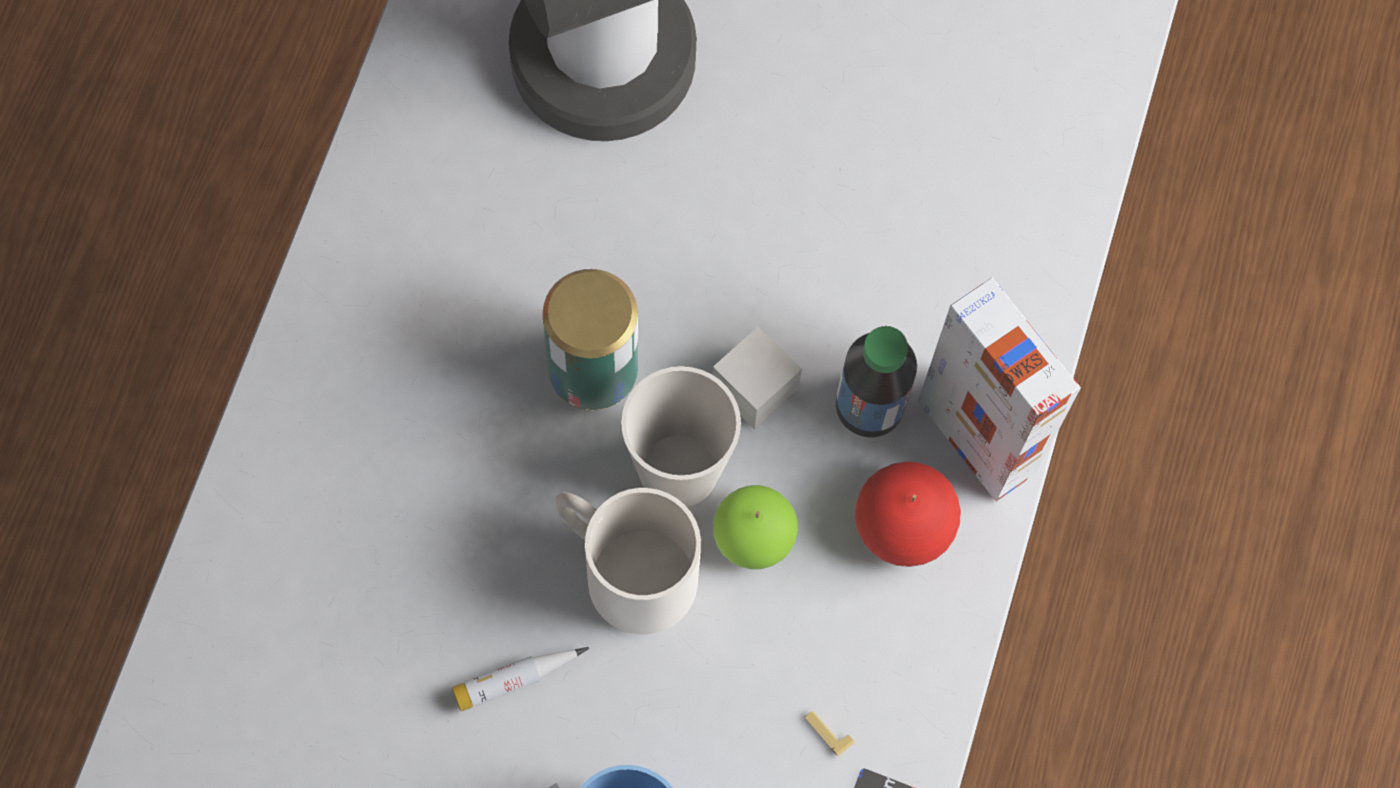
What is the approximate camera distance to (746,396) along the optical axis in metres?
1.739

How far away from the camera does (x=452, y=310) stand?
70.99 inches

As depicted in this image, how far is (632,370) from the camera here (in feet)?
5.729

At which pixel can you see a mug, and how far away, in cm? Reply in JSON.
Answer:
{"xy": [637, 557], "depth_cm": 174.1}

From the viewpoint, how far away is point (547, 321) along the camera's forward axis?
167.3 cm

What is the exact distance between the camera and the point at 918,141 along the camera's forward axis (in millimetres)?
1857

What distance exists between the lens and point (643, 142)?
185.1 centimetres

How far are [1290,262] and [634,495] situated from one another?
1.418 m

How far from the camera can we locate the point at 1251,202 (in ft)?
9.427

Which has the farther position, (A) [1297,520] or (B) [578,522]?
(A) [1297,520]

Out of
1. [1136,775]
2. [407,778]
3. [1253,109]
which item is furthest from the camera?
[1253,109]

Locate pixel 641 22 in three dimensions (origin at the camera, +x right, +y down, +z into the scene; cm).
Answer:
(-4.2, -26.9, 175.3)

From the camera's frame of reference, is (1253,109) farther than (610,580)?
Yes

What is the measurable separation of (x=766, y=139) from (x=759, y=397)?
229mm

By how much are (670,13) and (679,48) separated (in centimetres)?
3.0

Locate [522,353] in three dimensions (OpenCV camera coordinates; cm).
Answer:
(-13.1, -3.0, 179.3)

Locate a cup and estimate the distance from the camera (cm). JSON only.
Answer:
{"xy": [681, 431], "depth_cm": 176.5}

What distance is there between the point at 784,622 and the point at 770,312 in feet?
0.777

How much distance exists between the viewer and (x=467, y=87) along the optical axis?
1862 millimetres
